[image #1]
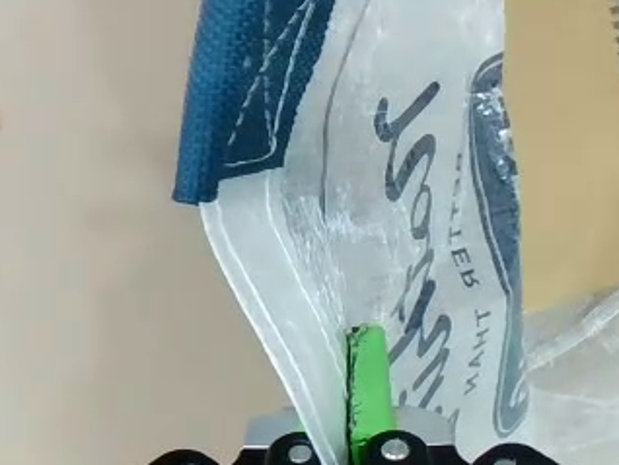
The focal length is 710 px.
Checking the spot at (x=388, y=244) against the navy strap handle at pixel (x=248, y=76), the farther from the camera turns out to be the spot at (x=388, y=244).
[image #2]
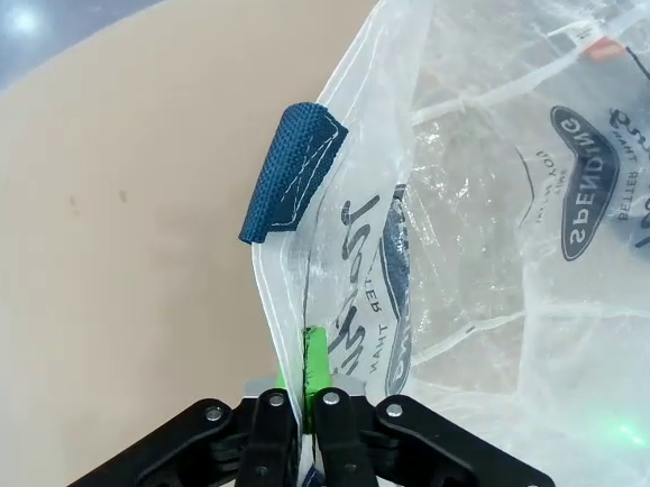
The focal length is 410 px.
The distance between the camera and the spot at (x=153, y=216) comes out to 0.360 meters.
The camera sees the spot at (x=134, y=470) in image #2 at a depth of 0.076 meters.
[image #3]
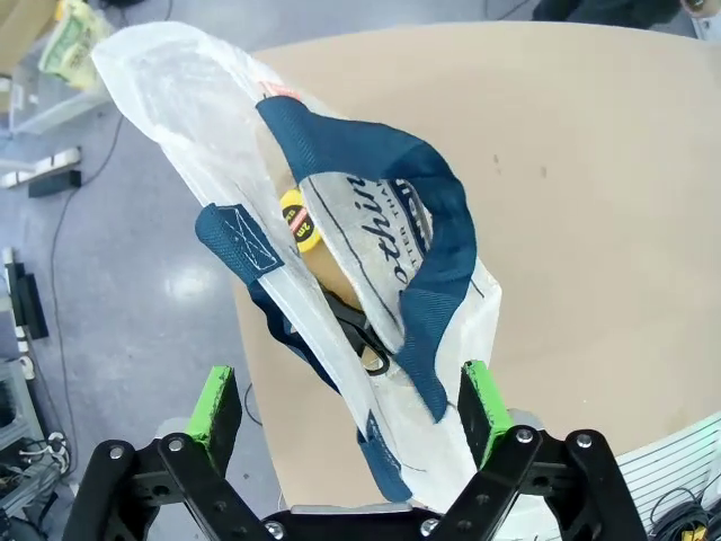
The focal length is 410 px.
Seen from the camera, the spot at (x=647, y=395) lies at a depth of 0.457 meters.
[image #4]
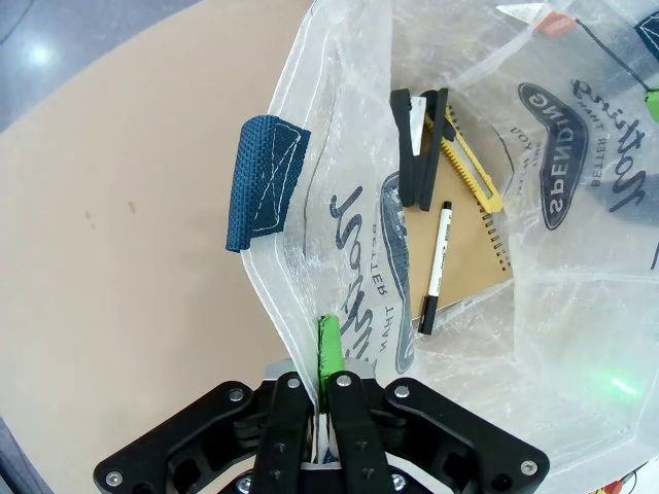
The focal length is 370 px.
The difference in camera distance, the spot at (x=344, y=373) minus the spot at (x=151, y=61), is -0.229 meters.
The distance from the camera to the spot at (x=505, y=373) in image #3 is 0.459 meters.
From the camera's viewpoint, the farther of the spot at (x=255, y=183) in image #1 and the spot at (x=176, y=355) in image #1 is the spot at (x=176, y=355) in image #1.
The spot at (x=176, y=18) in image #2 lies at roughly 0.358 meters from the camera.
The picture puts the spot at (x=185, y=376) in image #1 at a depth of 0.380 meters.
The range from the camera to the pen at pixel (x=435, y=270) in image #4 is 0.358 meters.
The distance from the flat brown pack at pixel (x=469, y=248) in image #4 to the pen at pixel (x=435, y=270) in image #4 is 0.049 meters.
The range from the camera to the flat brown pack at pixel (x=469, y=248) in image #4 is 0.372 meters.
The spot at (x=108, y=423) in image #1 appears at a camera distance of 0.383 meters.
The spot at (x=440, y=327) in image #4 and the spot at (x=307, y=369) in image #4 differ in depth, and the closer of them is the spot at (x=307, y=369) in image #4.
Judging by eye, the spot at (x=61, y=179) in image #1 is 0.368 meters from the camera.
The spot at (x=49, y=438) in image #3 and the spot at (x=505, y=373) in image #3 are 2.071 meters apart.
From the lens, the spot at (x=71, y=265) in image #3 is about 1.382 meters away.
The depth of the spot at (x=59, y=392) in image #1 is 0.381 meters.
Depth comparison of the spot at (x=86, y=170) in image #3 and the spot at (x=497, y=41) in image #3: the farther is the spot at (x=86, y=170) in image #3.
